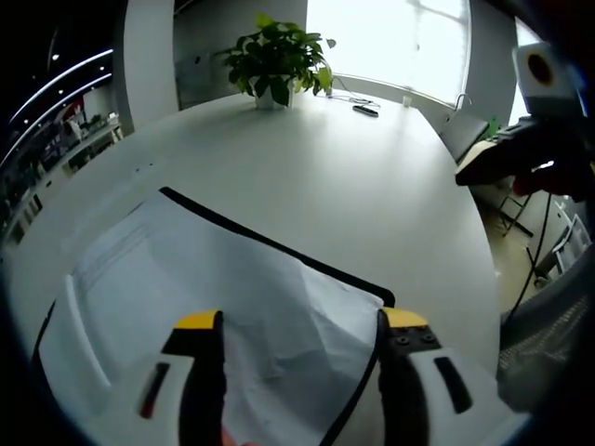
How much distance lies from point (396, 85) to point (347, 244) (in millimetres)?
2180

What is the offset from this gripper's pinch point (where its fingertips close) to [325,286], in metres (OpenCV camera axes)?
(0.015, -0.013, 0.019)

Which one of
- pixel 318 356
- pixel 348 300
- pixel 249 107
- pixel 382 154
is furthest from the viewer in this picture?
pixel 249 107

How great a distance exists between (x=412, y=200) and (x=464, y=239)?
94 mm

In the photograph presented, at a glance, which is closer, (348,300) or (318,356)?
(318,356)

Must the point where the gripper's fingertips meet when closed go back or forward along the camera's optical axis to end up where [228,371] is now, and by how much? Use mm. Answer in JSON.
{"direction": "back", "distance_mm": 27}

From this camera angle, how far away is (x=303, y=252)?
0.564 feet

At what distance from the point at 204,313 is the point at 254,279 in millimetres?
49

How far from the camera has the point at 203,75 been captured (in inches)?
80.10

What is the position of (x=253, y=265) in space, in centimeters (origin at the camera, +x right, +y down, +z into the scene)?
(-3.6, 3.3, 14.6)

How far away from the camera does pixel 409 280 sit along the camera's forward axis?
152 millimetres

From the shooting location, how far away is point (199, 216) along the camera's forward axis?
191 mm

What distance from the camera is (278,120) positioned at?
481mm

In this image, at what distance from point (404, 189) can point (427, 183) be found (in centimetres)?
6.7

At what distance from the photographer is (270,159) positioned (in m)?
0.30

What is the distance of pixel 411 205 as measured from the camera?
229 millimetres

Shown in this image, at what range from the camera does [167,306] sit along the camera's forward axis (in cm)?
11.5

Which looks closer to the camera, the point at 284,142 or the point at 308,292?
the point at 308,292

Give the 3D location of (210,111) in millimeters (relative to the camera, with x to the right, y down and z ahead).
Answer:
(-358, -446, 635)

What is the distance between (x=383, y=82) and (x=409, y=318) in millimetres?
2260

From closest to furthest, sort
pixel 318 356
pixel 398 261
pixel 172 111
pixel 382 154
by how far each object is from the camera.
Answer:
pixel 318 356 → pixel 398 261 → pixel 382 154 → pixel 172 111

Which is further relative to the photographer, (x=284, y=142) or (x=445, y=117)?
(x=445, y=117)

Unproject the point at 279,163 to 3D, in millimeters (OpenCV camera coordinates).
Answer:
(-31, -90, 288)

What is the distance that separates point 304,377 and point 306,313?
43 millimetres

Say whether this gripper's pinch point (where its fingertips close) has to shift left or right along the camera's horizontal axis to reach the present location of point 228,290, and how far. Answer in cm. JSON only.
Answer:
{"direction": "left", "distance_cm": 5.6}

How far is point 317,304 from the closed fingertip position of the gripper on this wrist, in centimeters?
1.1

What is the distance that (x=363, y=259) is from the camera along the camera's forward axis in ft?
0.55
